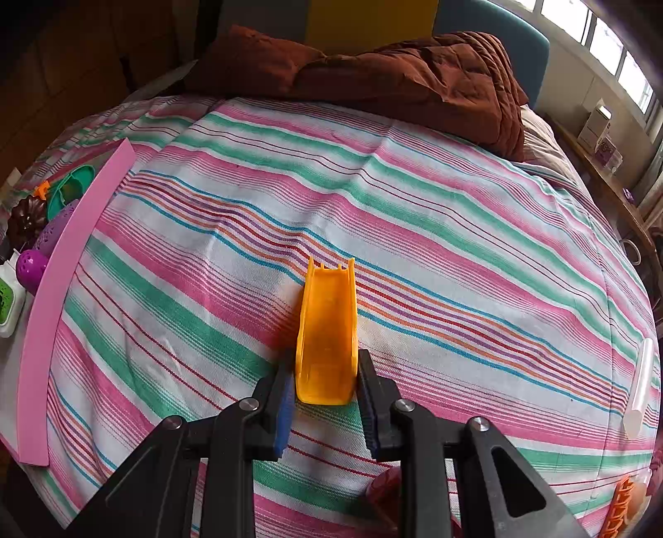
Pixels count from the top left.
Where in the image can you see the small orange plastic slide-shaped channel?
x=327, y=331
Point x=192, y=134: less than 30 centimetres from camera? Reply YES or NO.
YES
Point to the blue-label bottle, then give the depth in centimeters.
I don't see any blue-label bottle in this image.
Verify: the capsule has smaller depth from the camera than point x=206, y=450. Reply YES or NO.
I can't see the capsule here.
